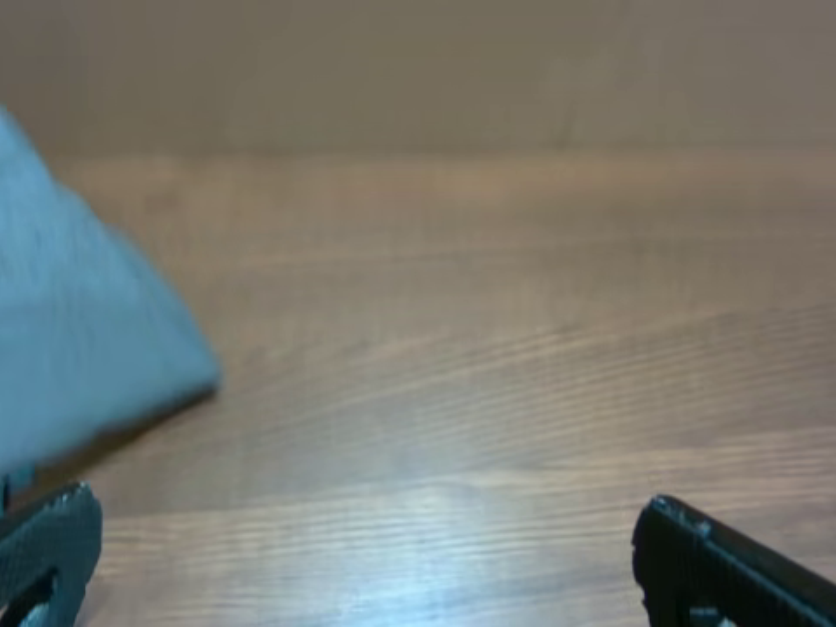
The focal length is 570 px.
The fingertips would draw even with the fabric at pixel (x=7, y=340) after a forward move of 223 millimeters.
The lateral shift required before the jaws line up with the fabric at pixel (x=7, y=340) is 217 millimeters left.
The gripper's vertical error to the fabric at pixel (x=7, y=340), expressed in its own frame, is 89 millimeters down.
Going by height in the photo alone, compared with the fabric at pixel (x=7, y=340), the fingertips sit lower.
